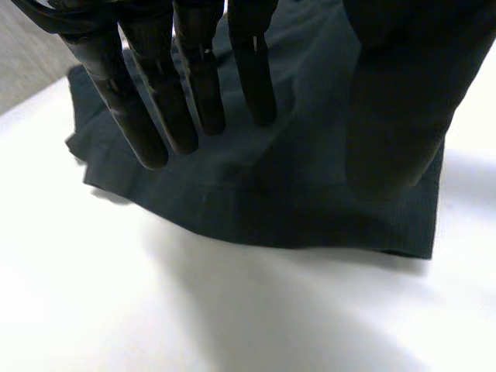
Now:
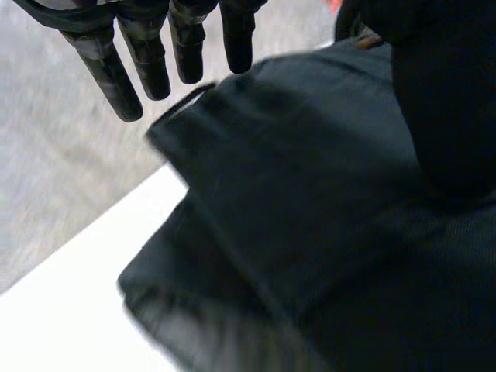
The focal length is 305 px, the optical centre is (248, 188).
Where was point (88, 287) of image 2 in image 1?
[55, 114]
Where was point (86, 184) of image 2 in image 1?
[41, 54]
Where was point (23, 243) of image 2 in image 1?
out of view
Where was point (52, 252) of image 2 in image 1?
[13, 105]
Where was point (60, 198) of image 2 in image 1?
[19, 61]
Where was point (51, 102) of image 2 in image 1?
out of view
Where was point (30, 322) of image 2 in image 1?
[15, 133]
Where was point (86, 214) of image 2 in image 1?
[41, 79]
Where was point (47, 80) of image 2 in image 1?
out of view
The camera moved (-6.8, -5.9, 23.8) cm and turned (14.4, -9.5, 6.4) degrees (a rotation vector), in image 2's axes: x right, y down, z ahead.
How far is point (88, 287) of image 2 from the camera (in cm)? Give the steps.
Match in image 1: (55, 114)
Lens distortion: small
With the camera's turn undone = (55, 114) rotated by (-14.4, 9.5, -6.4) degrees = (120, 212)
Parallax in y = 212 − 287 = -75 px
Pixels from centre = 212 − 188 = 24 px
Depth = (focal length × move down − pixels from centre × move ahead) ÷ parallax = (305 × (-5.9) − 24 × 23.8) ÷ (-75) = (-1799.5 − 571.2) ÷ (-75) = -2370.7 ÷ (-75) = 31.6 cm
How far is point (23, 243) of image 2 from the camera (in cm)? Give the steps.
Match in image 1: out of view, so can't triangulate
Depth ≈ 48.4 cm
